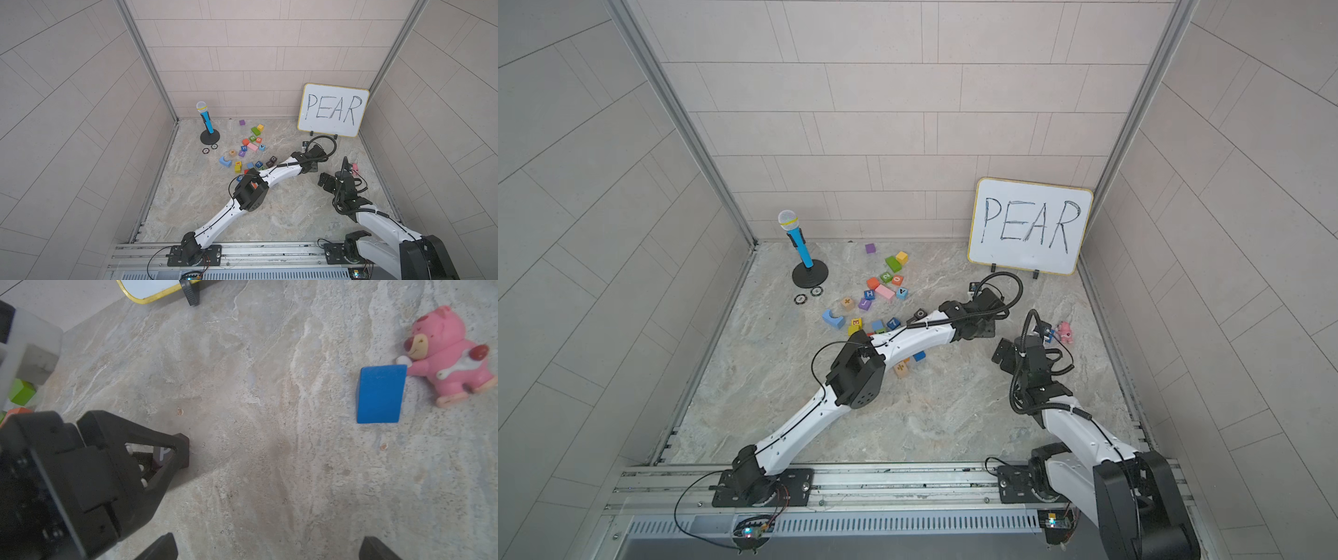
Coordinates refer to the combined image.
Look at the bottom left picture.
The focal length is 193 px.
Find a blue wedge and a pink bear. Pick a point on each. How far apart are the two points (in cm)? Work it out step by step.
Blue wedge: at (380, 393), depth ≈ 14.8 cm
Pink bear: at (448, 355), depth ≈ 13.3 cm
Gap in the image plane ≈ 4.4 cm
Depth gap = 14.8 − 13.3 = 1.5 cm
Distance = √(gap in the image plane² + depth gap²) = √(4.4² + 1.5²) = 4.6 cm
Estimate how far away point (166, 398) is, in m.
0.236
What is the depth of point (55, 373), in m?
0.334
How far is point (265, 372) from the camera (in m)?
0.207
